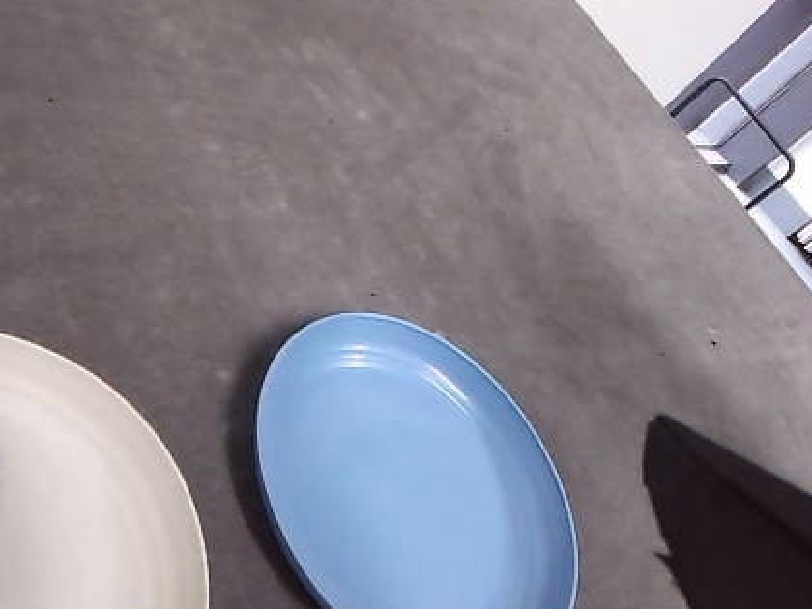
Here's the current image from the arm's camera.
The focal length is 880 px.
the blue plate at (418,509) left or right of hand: Right.
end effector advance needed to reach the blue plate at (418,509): 284 millimetres.
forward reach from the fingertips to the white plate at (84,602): 172 millimetres.
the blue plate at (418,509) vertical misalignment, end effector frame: Down: 231 millimetres.
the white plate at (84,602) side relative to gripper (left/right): Left.
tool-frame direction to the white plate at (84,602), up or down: Down.
